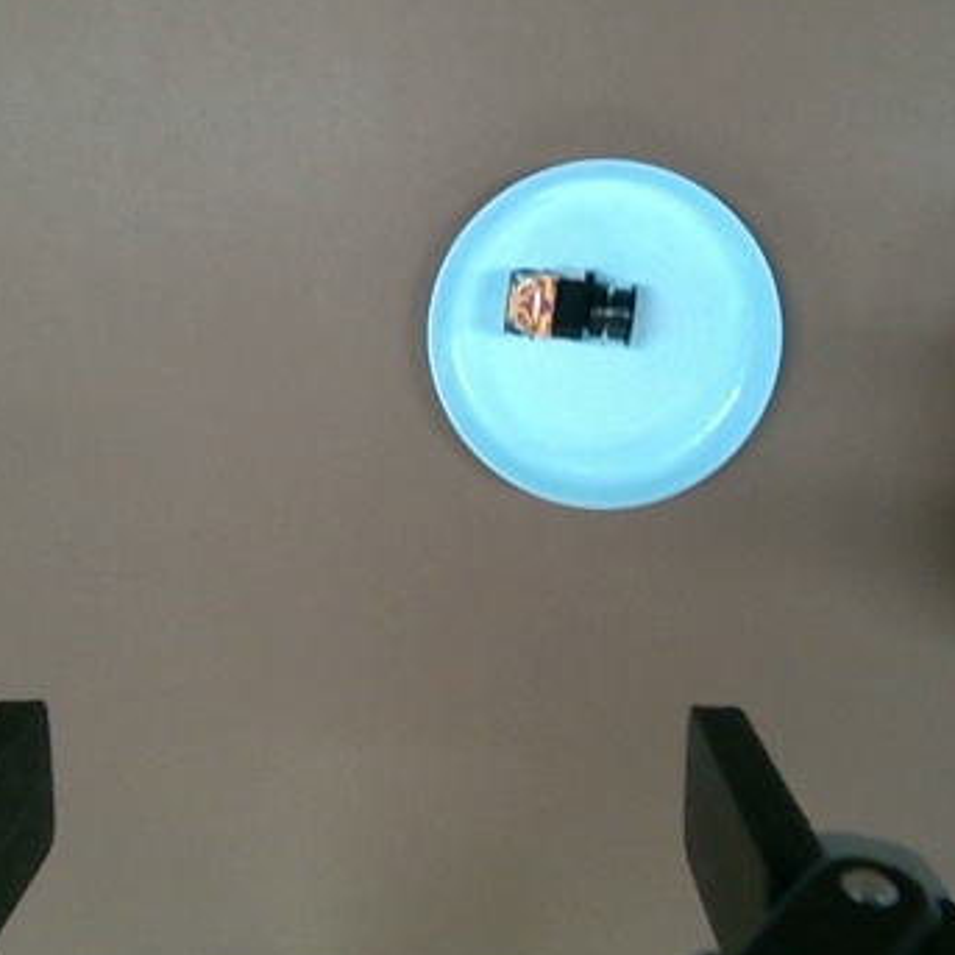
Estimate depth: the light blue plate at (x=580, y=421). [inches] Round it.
~23 inches.
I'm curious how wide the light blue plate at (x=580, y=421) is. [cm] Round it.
~19 centimeters.
